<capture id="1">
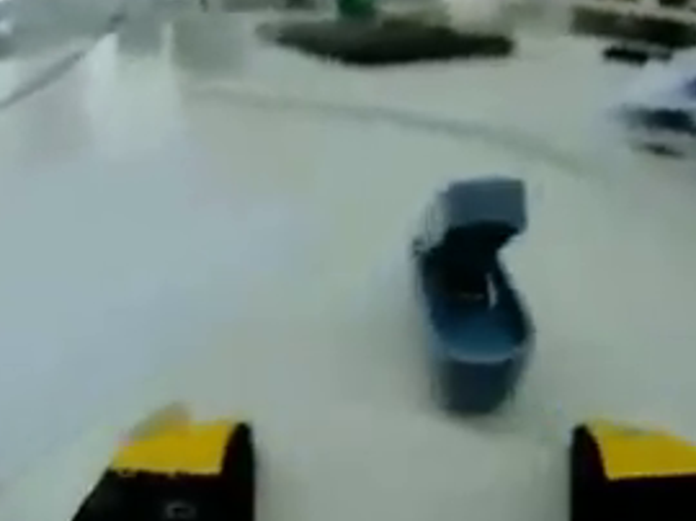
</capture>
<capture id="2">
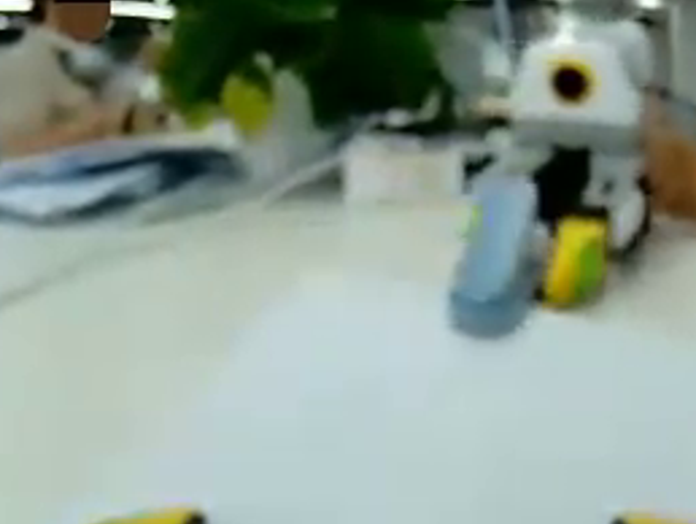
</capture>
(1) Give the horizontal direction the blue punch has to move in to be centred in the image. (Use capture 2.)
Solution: left
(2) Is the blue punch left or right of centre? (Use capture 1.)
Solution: right
